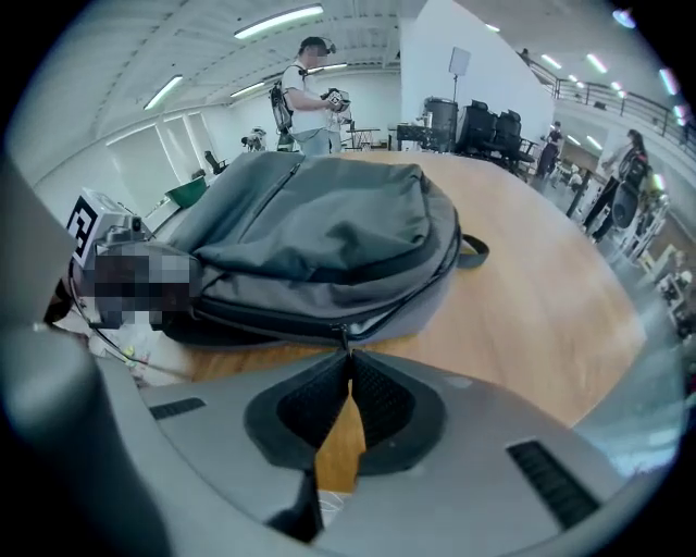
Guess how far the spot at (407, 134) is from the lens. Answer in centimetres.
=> Approximately 127.2cm.
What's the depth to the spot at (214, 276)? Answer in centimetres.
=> Approximately 16.2cm.
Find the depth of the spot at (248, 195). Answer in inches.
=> Approximately 9.4in.
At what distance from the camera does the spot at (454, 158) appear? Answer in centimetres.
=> Approximately 63.0cm.
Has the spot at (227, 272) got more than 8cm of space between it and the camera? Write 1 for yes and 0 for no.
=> 1
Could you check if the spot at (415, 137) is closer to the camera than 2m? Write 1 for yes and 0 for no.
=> 1
